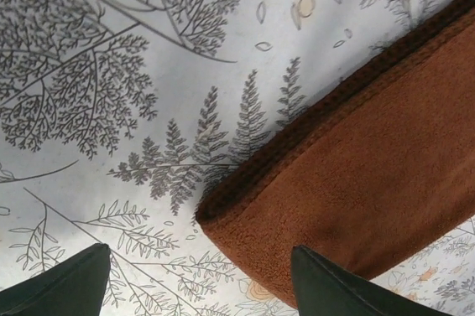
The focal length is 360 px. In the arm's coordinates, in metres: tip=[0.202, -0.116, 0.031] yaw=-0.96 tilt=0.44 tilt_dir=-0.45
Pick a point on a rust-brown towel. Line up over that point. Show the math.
Rust-brown towel: at (432, 132)
Going straight down, the gripper lands at: (176, 209)
Offset right in the picture: about 0.145 m
Offset up in the picture: about 0.019 m
Picture right, in the arm's axes = (cos(yaw), sin(yaw)) = (cos(-0.96), sin(-0.96)) = (0.574, -0.819)
Picture up, in the arm's axes = (-sin(yaw), cos(yaw)) = (0.819, 0.574)
Move = offset right * picture right + offset up * picture up = 0.145 * (0.574, -0.819) + 0.019 * (0.819, 0.574) = (0.099, -0.108) m
New position = tip + move = (0.202, -0.116) + (0.099, -0.108) = (0.301, -0.224) m
Length of the move = sqrt(0.099^2 + (-0.108)^2) = 0.147 m
Lined up already (within 0.02 m)? 0.147 >= 0.02, so no
